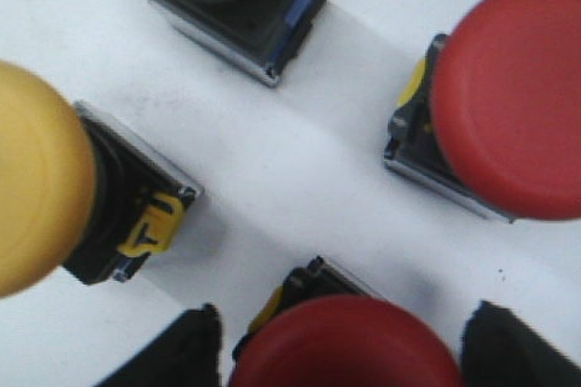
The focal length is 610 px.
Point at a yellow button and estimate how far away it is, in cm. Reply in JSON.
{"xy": [18, 149], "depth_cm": 9.2}
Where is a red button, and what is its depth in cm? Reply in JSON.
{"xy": [556, 95], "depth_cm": 9.3}
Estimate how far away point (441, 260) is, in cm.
16.8
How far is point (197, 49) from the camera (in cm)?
16.7
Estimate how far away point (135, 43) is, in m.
0.17
